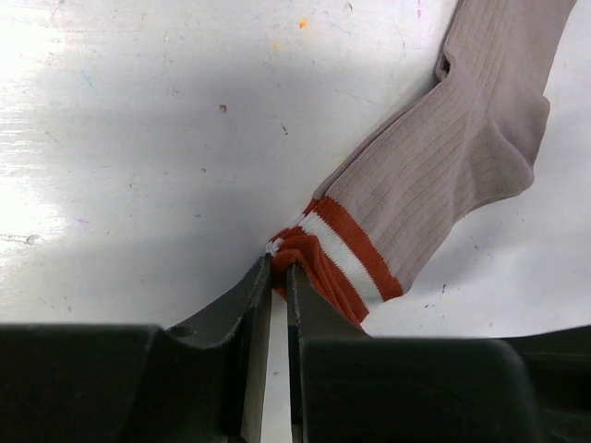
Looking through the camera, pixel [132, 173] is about 12 centimeters away.
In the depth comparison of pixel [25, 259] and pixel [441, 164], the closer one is pixel [25, 259].
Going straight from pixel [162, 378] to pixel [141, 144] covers 9 centimeters.
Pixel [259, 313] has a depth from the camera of 12 centimeters.
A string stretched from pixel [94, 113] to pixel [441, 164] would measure 15 centimeters.
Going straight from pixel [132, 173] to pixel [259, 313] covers 6 centimeters.
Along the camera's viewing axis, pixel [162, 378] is 4 centimeters out.
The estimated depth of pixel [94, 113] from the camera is 11 centimeters.
